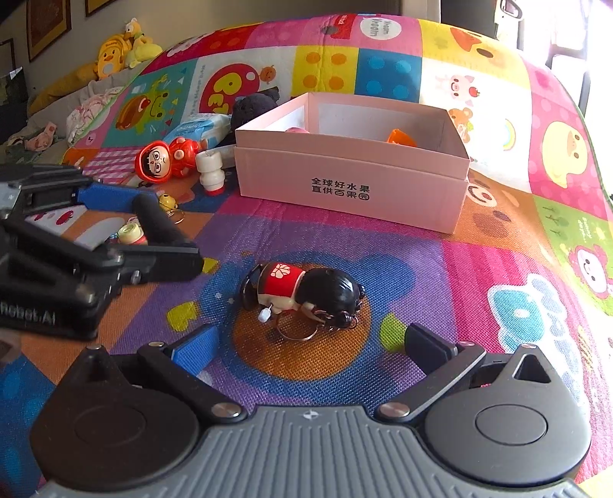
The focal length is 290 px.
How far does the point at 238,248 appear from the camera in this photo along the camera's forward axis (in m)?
0.211

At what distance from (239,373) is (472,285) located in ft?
0.528

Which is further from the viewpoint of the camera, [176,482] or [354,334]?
[354,334]

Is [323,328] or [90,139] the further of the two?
[90,139]

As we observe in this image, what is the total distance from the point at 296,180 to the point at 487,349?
0.633ft

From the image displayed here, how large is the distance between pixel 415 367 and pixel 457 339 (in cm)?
3.3

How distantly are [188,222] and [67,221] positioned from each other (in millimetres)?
200

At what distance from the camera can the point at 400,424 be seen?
53 millimetres

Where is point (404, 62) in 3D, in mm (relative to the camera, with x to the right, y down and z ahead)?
(145, -303, 348)

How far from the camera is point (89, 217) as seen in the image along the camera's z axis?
0.265m

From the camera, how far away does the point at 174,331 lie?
0.499 feet

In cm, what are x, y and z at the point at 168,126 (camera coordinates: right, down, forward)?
(-25.9, -23.9, 43.3)

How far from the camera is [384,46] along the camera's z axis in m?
0.349

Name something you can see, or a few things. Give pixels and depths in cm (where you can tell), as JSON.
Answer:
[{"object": "white bottle", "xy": [210, 171], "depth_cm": 25.5}, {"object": "black cylinder", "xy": [159, 222], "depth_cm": 13.9}, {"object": "doll keychain", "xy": [306, 295], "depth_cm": 14.6}, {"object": "small yellow charm", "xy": [167, 201]}, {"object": "patchwork mat", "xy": [498, 249], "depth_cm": 20.5}, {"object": "red doll", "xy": [164, 157], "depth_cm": 28.3}]

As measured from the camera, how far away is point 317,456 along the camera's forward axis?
1.70 inches

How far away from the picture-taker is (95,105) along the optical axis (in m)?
0.809

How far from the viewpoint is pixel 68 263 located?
0.263ft

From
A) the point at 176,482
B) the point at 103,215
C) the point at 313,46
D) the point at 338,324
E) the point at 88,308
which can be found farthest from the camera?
the point at 313,46
